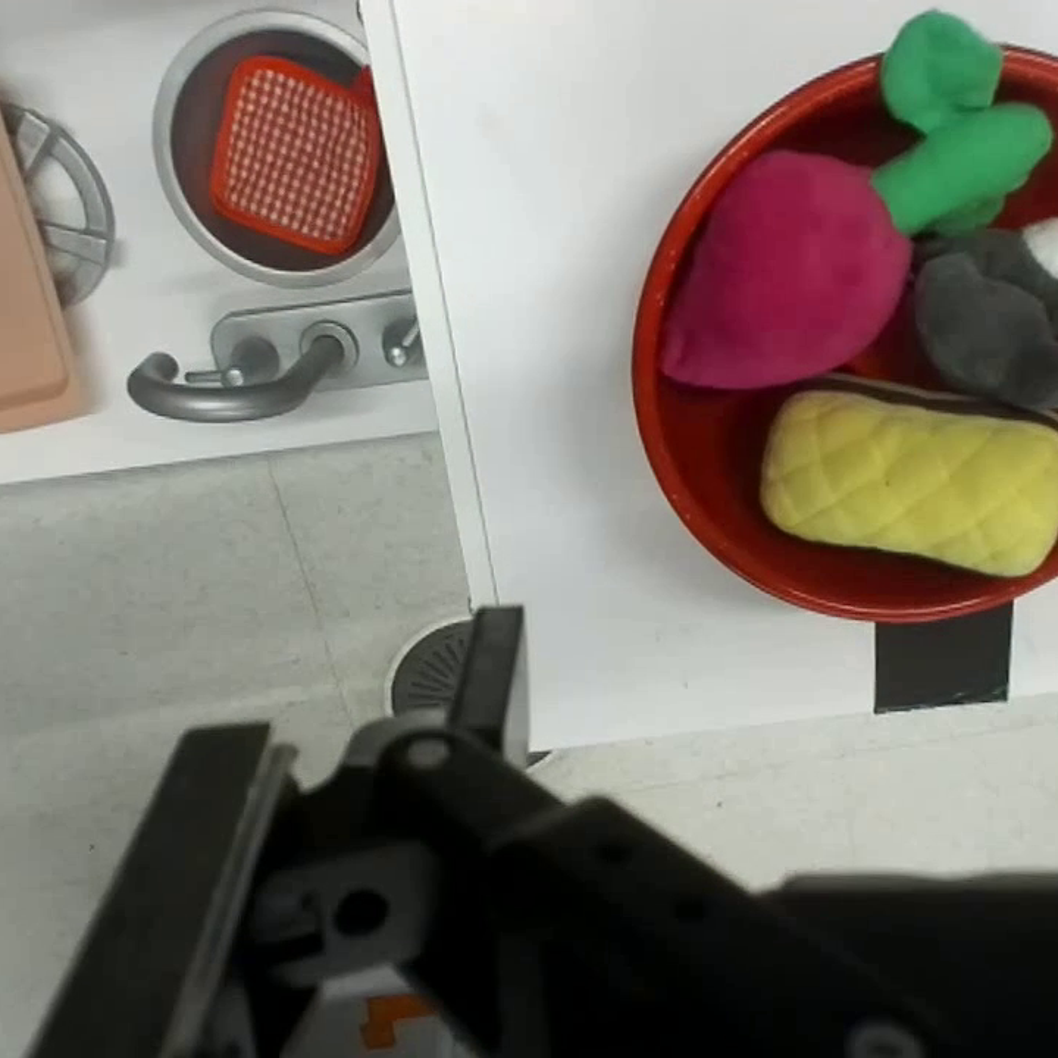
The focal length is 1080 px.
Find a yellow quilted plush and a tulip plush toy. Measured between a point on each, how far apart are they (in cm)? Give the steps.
Yellow quilted plush: pixel (917, 478), depth ≈ 29.3 cm
Tulip plush toy: pixel (791, 274), depth ≈ 27.6 cm
Gap in the image plane ≈ 6.3 cm
Depth gap = 29.3 − 27.6 = 1.7 cm
Straight-line distance = √(gap in the image plane² + depth gap²) = √(6.3² + 1.7²) = 6.5 cm
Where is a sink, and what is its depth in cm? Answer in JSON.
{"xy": [197, 156], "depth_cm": 65.9}
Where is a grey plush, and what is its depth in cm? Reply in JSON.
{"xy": [998, 322], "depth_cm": 28.9}
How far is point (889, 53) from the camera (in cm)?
26.0
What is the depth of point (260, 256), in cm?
68.0
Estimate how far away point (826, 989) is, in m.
0.073
